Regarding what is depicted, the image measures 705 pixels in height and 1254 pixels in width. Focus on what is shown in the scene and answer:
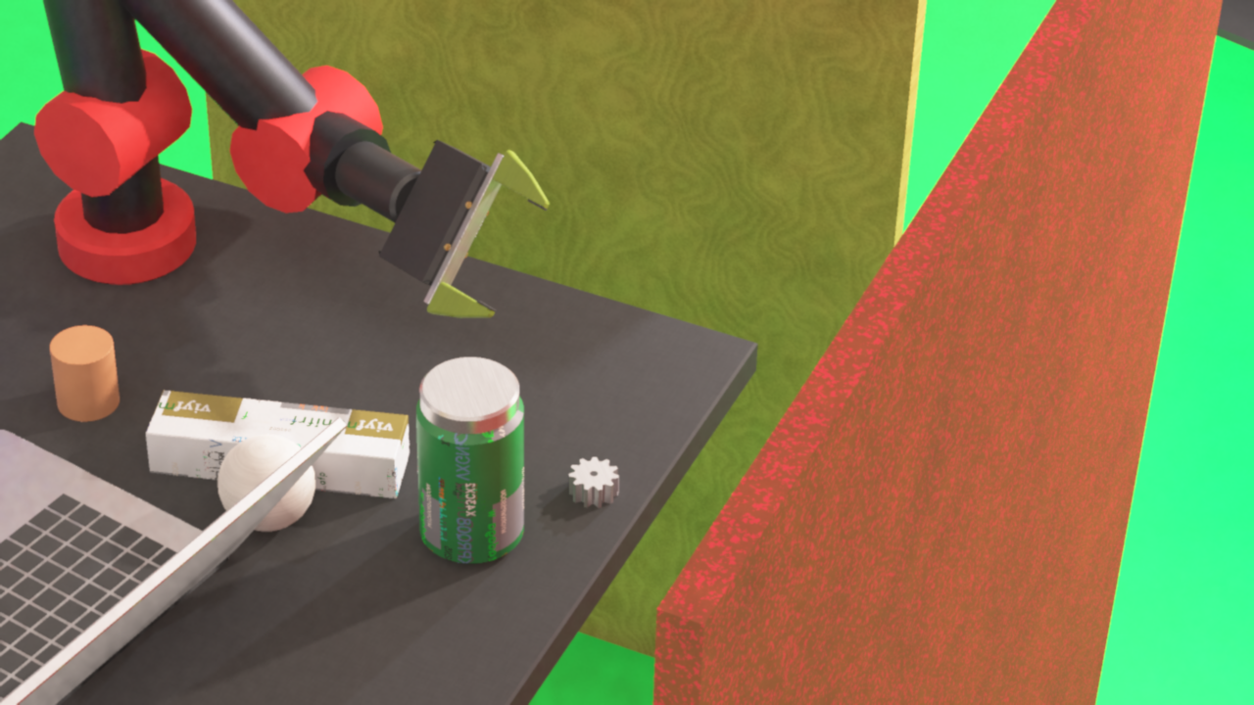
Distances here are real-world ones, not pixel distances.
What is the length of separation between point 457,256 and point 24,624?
0.407 meters

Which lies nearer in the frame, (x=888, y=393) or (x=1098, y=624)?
(x=888, y=393)

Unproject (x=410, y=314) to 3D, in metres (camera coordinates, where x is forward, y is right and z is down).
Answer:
(2.172, -0.165, -0.029)

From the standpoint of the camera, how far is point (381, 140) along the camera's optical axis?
7.070 ft

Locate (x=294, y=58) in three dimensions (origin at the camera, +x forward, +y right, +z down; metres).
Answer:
(2.593, -0.303, -0.268)

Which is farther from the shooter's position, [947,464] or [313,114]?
[313,114]

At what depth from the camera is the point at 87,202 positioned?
7.149 feet

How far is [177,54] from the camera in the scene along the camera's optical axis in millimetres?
2112

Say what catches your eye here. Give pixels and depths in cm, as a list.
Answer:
- ball (255,468): 193.8 cm
- gear (594,482): 200.2 cm

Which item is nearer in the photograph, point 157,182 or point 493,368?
point 493,368

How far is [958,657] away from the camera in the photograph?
1.628 m

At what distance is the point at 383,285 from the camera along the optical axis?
2.200 m

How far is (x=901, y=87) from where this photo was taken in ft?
7.625

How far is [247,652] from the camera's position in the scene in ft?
6.193

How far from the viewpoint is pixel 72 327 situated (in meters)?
2.065

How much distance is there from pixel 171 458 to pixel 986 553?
66.0 cm

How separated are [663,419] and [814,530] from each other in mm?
860

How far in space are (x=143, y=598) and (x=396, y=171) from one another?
0.512 m
